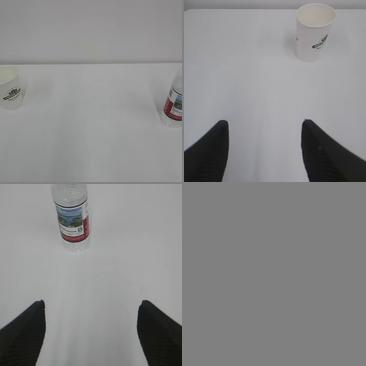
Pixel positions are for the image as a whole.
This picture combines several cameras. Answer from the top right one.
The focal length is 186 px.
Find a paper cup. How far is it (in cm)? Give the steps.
Pixel: (315, 32)
Edge pixels: (296, 32), (328, 32)
Size in the image = 328 - 296 = 32 px
Actual size ≈ 6.9 cm
Depth = focal length * actual size / size in the image = 186 * 6.9 / 32 = 40.1 cm
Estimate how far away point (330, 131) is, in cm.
35.8
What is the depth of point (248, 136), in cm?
36.1
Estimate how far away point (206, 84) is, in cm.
44.4
